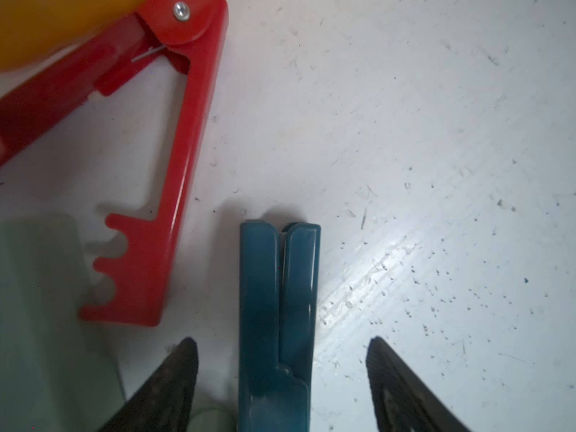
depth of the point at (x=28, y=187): 11.4 cm
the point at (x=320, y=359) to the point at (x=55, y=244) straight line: 13.6 cm
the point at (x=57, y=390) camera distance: 9.0 cm
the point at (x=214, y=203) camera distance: 12.6 cm
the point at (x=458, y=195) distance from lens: 14.4 cm
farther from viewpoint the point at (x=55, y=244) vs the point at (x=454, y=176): the point at (x=454, y=176)
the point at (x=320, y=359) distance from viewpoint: 13.5 cm
